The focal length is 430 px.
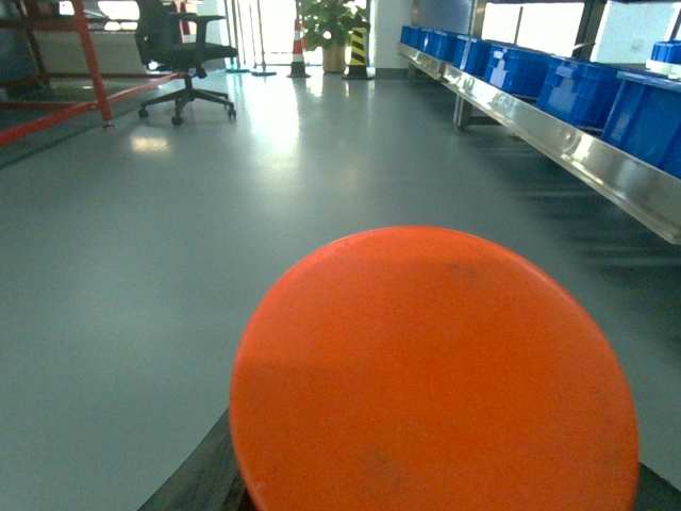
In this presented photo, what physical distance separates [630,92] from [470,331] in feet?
3.856

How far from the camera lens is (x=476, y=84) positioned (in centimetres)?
187.2

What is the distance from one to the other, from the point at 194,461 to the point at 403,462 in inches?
1.44

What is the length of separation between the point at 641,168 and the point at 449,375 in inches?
40.63

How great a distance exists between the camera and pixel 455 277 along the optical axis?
0.220 feet

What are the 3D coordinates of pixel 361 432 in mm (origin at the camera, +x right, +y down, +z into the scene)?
(2, 26, 65)

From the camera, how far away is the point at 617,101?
3.300ft

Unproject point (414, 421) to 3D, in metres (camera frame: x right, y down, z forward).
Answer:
(0.010, 0.024, 0.065)

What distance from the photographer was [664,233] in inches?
32.48

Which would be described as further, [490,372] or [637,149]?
[637,149]

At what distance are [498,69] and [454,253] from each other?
74.58 inches

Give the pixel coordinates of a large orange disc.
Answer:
(436, 373)

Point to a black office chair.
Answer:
(183, 59)

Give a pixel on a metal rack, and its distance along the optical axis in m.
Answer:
[596, 164], 1.027 m

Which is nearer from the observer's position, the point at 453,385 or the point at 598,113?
the point at 453,385

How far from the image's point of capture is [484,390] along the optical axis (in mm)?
66

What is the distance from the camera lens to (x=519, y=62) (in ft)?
5.078

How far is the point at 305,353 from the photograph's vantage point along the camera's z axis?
2.78 inches

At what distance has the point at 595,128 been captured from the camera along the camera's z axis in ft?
3.949
